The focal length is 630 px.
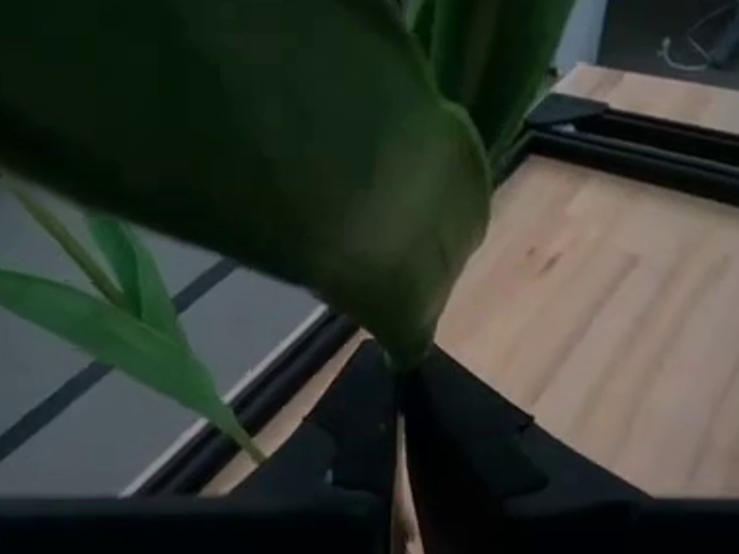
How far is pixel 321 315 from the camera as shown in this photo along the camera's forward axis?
0.449 metres

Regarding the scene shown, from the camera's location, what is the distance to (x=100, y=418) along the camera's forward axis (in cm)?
146.7

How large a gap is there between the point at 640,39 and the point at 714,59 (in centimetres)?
29.0

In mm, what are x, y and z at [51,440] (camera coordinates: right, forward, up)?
(-737, 1434, -378)

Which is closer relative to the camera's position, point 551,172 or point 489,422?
point 489,422

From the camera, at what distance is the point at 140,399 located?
4.898 feet

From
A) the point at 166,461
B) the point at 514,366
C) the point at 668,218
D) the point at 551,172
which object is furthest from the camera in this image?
the point at 551,172

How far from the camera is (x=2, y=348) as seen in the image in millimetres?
1669

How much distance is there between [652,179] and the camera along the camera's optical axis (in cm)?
53.5

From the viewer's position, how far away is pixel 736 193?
50.1 centimetres

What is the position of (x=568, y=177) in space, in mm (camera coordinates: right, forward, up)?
(175, 559, 88)

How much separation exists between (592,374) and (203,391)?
0.289m

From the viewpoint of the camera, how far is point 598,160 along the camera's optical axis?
22.03 inches

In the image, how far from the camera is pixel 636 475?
1.160 ft

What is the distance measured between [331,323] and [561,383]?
0.158 metres

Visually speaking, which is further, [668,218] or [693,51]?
[693,51]

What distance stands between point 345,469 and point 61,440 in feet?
5.192
